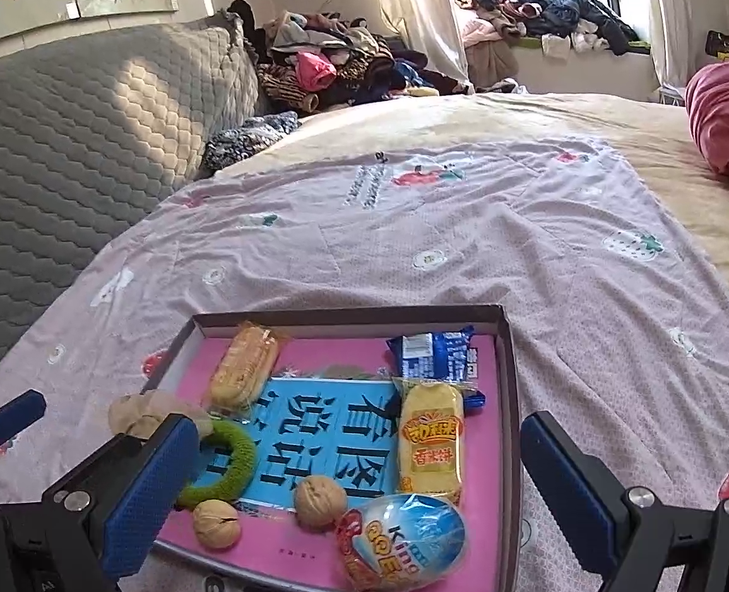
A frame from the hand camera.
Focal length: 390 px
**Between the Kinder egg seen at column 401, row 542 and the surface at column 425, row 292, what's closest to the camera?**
The Kinder egg seen at column 401, row 542.

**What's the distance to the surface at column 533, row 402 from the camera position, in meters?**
0.25 meters.

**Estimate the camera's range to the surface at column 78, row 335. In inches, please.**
17 inches.

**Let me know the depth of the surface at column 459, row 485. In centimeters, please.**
19 centimeters.

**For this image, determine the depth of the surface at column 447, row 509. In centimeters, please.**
16 centimeters.

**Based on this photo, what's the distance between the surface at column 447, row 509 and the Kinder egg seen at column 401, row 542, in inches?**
1 inch.

